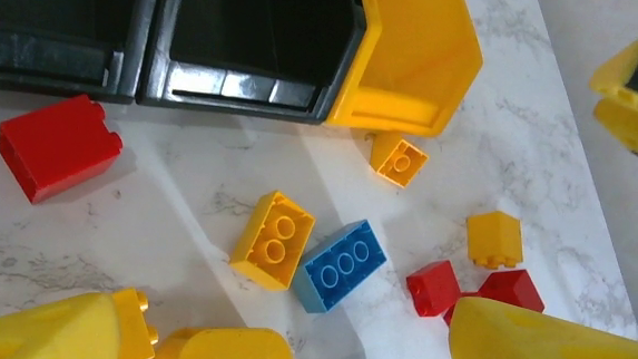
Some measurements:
Q1. Suppose the yellow lego @ x=267, y=251 got nudged directly away from the red lego @ x=57, y=145. Would it move to the left or right in the image?
(A) right (B) left
A1. A

Q2. If the photo is rotated 180 degrees, on which side of the red lego @ x=57, y=145 does the yellow lego @ x=267, y=251 appear, left or right?
(A) left (B) right
A2. A

Q3. Compared with the red lego @ x=57, y=145, does the yellow lego @ x=267, y=251 have more room between it and the photo's top edge?
(A) no (B) yes
A3. B

